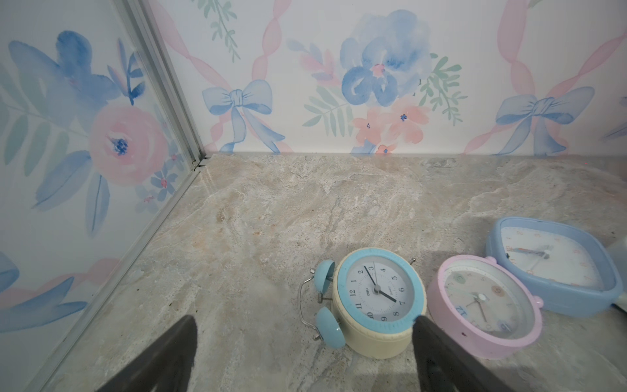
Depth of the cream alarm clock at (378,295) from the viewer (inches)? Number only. 7.9
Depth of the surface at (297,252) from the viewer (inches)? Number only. 11.4
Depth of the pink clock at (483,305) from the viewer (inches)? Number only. 8.3
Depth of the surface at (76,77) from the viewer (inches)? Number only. 11.3
